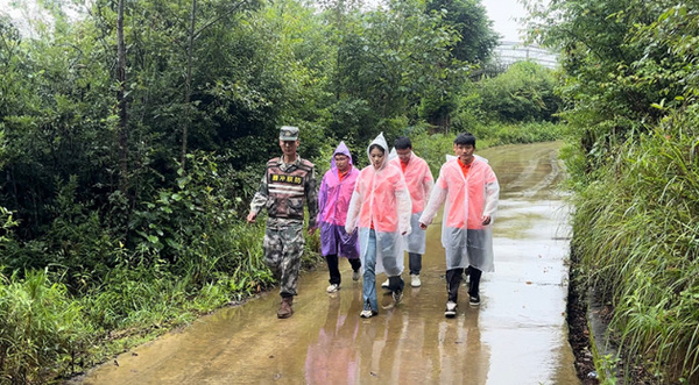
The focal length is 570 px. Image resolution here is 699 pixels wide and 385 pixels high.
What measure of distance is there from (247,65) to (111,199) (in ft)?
10.9

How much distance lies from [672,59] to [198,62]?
6.51 metres

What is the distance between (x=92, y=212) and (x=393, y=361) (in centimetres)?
347

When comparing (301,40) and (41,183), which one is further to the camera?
(301,40)

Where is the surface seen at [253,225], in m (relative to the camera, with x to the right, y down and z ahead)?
(-1.28, 0.43, 7.54)

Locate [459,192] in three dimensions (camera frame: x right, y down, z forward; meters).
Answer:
(1.04, 0.00, 5.33)

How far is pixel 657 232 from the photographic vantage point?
4023 mm

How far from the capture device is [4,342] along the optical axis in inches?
141

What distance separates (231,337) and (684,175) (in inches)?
151

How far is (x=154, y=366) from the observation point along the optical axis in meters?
4.14

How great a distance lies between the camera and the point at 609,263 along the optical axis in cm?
478

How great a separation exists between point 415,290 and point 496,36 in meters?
28.0

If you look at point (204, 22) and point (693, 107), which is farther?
point (204, 22)

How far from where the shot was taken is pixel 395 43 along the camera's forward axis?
40.0 ft

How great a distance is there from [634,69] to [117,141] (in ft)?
23.4

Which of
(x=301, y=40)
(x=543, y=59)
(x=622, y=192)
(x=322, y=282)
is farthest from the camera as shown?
(x=543, y=59)

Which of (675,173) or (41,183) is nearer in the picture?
(675,173)

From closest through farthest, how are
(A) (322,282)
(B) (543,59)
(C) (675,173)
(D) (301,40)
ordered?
(C) (675,173) → (A) (322,282) → (D) (301,40) → (B) (543,59)

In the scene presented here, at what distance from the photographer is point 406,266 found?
725 cm

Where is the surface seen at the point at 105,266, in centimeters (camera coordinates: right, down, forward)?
(-241, 74, 558)

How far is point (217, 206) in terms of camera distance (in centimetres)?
671

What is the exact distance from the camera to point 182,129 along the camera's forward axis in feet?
24.1

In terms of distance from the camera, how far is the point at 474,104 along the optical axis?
33.2m
